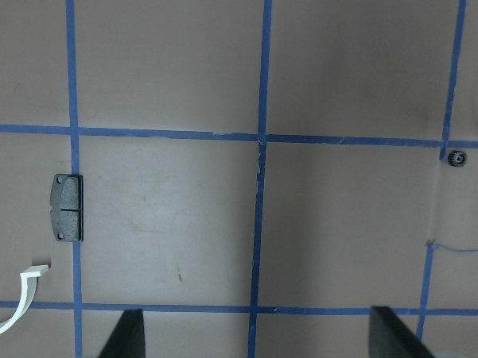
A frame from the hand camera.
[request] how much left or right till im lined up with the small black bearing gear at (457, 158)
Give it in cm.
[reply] Right by 29.1 cm
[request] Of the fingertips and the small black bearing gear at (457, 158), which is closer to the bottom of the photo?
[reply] The fingertips
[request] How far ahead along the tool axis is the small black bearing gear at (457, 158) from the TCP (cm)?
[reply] About 33.6 cm
